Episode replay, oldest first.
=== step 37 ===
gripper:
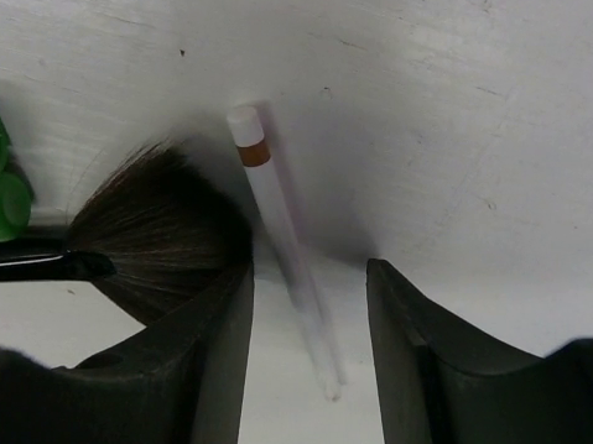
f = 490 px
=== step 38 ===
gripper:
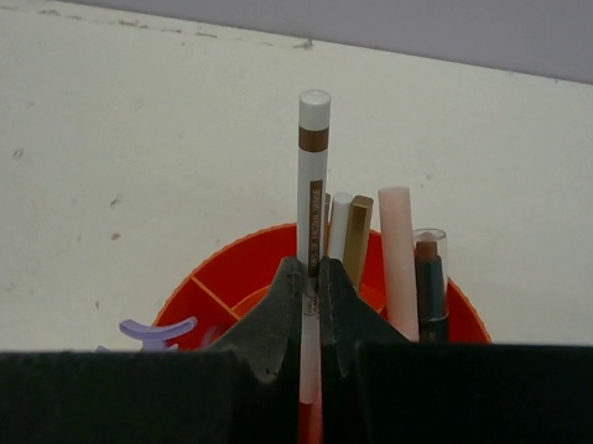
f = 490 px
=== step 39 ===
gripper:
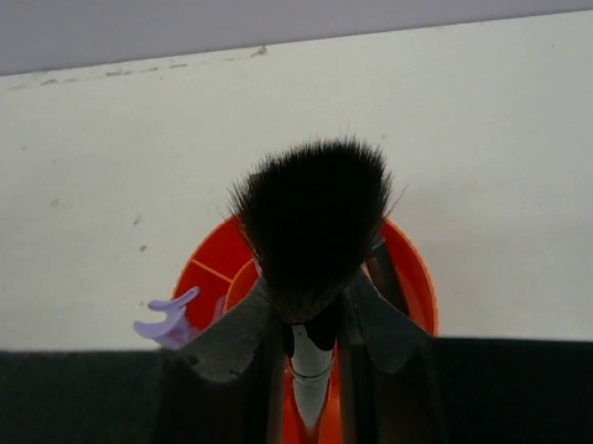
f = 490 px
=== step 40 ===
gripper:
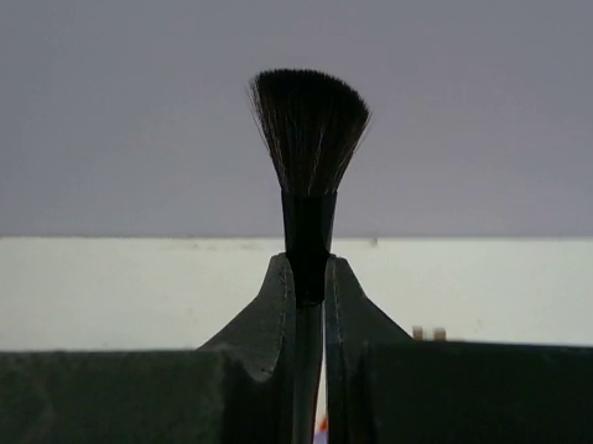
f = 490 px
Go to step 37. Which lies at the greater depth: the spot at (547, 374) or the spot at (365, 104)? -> spot at (365, 104)
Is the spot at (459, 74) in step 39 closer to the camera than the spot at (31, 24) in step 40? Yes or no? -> Yes.
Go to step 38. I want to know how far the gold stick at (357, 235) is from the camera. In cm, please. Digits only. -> 16.1
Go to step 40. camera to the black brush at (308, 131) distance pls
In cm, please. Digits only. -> 11.4
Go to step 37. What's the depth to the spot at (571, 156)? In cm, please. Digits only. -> 12.7
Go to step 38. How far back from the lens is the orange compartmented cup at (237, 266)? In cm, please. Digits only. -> 22.5
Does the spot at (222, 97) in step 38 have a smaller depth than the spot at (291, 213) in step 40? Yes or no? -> No.
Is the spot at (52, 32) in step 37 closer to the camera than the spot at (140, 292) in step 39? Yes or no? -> Yes.
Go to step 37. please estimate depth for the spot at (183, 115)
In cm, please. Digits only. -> 11.9
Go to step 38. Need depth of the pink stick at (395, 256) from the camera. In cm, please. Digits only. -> 19.5
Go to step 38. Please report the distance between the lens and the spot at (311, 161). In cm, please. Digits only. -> 11.1
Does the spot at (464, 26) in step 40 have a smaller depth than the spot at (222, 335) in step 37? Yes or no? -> No.
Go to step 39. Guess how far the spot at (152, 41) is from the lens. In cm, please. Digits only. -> 47.4
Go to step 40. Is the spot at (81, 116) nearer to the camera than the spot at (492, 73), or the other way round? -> spot at (492, 73)
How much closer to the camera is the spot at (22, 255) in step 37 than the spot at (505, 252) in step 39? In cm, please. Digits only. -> 20.7
